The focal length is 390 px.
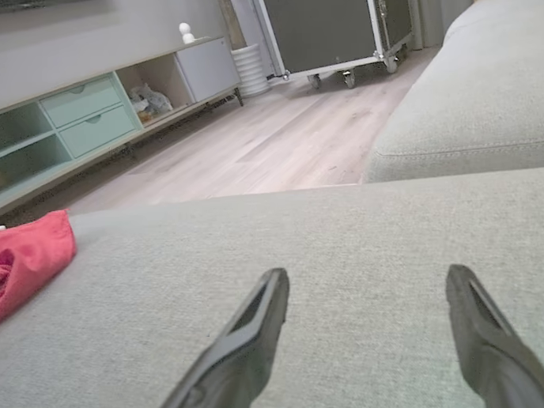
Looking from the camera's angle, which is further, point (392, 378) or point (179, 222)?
point (179, 222)

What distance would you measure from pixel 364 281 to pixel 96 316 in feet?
0.606

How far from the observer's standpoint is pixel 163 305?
26.9 centimetres

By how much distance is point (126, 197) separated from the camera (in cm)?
194.3

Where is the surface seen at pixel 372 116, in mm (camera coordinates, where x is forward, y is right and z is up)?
(1861, 473, 418)

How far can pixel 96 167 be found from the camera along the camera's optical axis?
8.840ft

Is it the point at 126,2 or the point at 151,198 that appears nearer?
the point at 151,198

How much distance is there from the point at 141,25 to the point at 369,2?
149.9cm

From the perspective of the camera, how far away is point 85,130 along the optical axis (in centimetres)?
216.3

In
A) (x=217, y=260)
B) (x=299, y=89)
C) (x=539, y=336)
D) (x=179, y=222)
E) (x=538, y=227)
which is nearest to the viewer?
(x=539, y=336)

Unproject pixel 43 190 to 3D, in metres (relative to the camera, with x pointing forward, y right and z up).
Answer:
(2.351, -1.169, 0.055)

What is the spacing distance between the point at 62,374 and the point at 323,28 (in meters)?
2.543

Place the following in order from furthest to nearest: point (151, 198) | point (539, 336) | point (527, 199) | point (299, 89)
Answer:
point (299, 89), point (151, 198), point (527, 199), point (539, 336)

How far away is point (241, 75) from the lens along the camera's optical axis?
10.659 ft

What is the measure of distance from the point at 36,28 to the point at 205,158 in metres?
1.117

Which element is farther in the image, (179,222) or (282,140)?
(282,140)

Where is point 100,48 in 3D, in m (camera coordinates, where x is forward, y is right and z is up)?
(2.657, -0.977, 0.900)

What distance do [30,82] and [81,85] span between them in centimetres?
34.8

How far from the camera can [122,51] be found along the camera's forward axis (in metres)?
2.762

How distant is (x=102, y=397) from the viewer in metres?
0.215

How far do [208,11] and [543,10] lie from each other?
2832 mm

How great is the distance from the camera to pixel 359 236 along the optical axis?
26.6cm

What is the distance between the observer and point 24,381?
0.835ft
